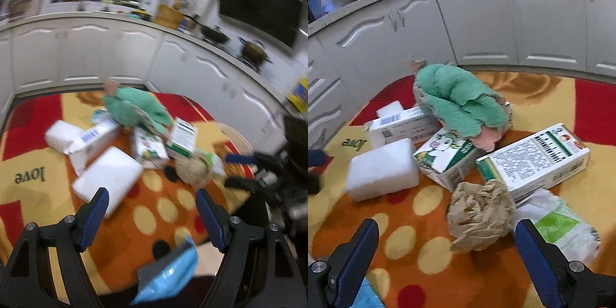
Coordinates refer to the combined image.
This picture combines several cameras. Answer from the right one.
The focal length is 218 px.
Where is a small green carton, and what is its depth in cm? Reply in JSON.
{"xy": [445, 159], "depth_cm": 20.9}
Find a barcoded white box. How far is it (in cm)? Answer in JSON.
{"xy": [400, 127], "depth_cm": 27.4}
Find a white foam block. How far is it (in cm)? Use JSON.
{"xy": [382, 170], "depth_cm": 23.8}
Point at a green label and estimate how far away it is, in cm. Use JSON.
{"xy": [561, 226], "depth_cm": 14.7}
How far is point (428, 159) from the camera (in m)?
0.218
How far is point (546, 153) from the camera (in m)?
0.187
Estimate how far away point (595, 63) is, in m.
0.975
